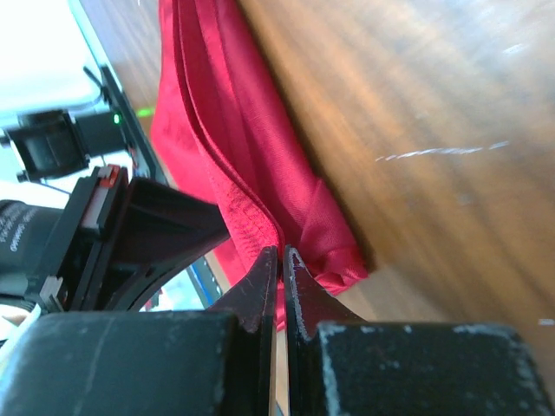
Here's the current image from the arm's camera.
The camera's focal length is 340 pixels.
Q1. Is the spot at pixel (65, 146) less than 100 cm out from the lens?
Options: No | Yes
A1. Yes

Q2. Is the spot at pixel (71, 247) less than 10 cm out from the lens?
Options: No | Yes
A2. No

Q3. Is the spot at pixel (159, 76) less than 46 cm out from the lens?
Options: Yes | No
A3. Yes

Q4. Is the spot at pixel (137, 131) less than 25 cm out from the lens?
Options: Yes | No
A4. No

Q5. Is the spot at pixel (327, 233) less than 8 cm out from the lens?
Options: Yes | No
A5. No

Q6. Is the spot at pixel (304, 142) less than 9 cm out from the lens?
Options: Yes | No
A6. No

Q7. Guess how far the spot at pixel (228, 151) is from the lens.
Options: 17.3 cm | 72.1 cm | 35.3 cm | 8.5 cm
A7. 17.3 cm

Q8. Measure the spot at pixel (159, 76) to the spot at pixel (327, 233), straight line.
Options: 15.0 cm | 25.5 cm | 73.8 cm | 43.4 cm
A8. 25.5 cm

